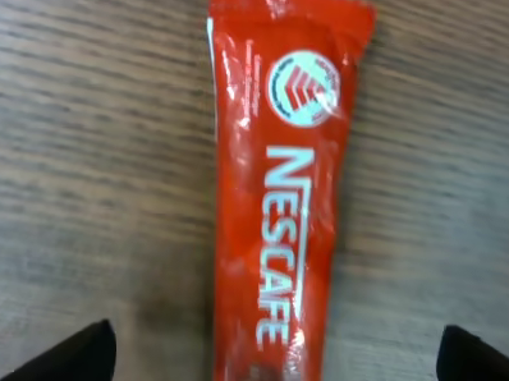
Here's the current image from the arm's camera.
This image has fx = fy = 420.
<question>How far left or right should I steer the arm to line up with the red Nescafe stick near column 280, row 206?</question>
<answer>Right by 0.1 cm</answer>
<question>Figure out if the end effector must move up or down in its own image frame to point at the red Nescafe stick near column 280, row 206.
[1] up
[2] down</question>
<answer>[1] up</answer>
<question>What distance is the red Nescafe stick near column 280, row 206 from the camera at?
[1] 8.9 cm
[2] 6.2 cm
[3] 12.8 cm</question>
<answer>[1] 8.9 cm</answer>
